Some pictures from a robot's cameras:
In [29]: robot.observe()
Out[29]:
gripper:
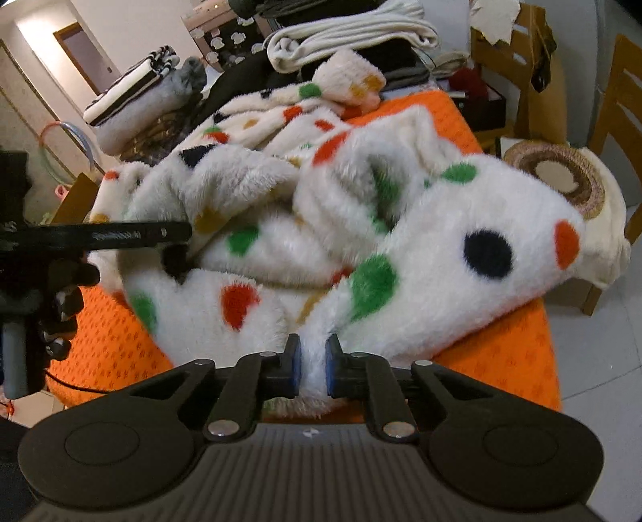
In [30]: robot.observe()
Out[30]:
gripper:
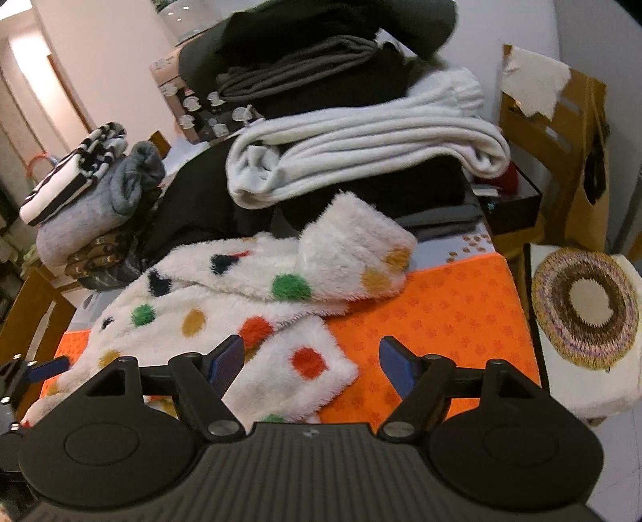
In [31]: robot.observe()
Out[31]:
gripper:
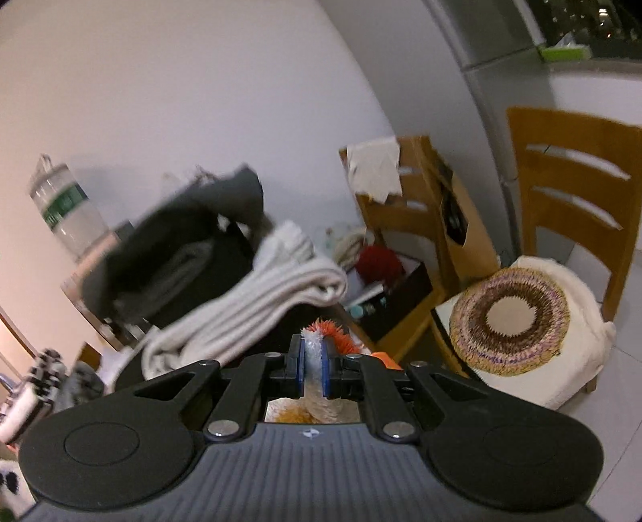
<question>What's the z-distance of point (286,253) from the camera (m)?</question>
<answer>0.433 metres</answer>
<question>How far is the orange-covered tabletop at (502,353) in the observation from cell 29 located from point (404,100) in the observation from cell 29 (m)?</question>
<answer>0.443 metres</answer>
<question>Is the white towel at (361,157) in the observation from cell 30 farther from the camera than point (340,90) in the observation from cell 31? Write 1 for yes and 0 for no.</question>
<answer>0</answer>
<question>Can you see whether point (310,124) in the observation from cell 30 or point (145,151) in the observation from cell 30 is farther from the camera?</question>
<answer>point (145,151) in the observation from cell 30</answer>
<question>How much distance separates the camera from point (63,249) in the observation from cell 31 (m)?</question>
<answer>0.830 metres</answer>
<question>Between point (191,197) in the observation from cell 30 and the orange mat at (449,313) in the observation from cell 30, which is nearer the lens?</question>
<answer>the orange mat at (449,313) in the observation from cell 30</answer>
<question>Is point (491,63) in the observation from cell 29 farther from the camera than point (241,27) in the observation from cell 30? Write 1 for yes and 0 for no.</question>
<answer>1</answer>
